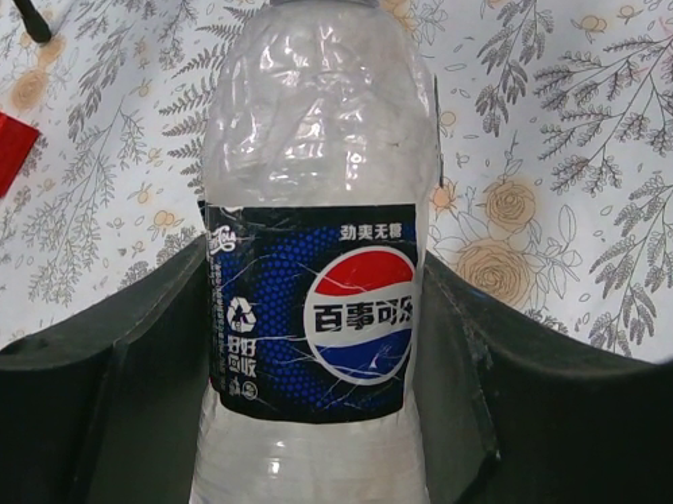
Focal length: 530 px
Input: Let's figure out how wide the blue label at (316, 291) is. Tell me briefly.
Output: Around 4.0 cm across.
